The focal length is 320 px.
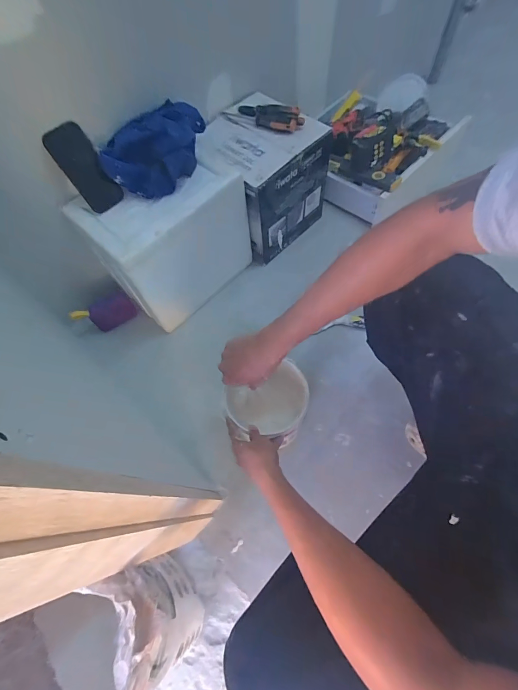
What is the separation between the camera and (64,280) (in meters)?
0.894

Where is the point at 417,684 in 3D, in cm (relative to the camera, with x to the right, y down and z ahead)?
(12.5, 27.0, 23.5)

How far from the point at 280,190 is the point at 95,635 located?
3.449ft

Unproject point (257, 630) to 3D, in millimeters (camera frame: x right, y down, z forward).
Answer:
(-3, 348, 361)

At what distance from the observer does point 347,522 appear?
675 mm

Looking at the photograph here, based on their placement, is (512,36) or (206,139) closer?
(206,139)

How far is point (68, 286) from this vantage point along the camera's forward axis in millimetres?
905

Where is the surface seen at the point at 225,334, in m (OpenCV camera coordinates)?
(-0.111, -0.029, 1.015)

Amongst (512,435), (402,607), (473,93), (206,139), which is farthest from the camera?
(473,93)

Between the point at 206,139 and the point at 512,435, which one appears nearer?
the point at 512,435

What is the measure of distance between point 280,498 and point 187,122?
2.697 feet

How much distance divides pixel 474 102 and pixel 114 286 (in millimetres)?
1368

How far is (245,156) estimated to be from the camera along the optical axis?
83.3cm

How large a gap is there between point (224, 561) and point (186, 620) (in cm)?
13.0

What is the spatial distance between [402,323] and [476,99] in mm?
1168

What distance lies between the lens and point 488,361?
1.489 feet

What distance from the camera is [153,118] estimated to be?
2.251ft

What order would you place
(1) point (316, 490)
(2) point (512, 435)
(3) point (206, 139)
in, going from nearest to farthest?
1. (2) point (512, 435)
2. (1) point (316, 490)
3. (3) point (206, 139)

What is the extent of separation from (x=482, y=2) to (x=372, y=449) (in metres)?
1.438

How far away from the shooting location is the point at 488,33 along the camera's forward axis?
118.1cm

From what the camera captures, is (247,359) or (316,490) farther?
(316,490)

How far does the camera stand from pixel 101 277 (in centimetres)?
94.2

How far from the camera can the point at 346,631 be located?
28.9cm
